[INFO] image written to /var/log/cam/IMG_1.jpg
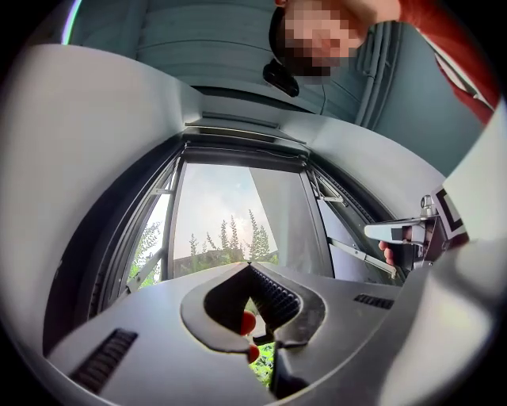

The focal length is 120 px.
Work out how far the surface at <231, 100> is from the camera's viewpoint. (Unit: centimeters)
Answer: 91.5 centimeters
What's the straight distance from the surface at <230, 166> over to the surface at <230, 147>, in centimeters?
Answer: 9.7 centimeters
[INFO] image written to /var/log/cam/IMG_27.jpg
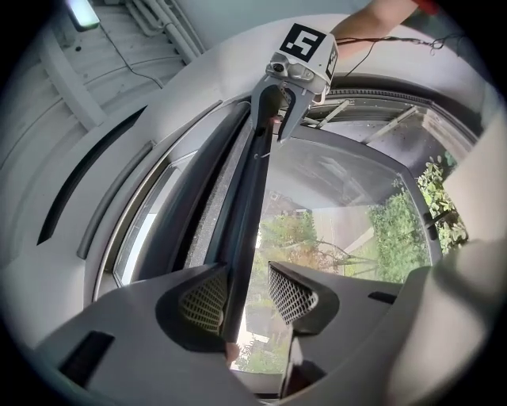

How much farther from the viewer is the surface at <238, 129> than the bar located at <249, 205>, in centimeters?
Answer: 11.7 centimeters
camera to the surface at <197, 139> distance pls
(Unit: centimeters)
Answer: 54.3 centimeters
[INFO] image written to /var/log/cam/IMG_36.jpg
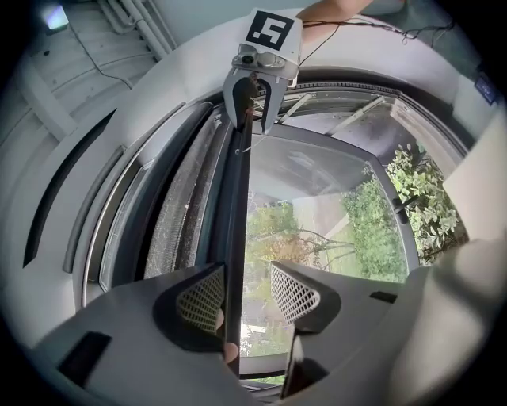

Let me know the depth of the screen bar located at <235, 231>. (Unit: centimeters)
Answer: 10.9 centimeters
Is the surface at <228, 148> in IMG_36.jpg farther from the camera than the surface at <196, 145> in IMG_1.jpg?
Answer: no
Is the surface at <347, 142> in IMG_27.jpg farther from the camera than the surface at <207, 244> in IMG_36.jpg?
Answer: yes
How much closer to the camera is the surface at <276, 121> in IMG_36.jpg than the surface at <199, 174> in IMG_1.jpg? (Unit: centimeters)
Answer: 11.7 centimeters
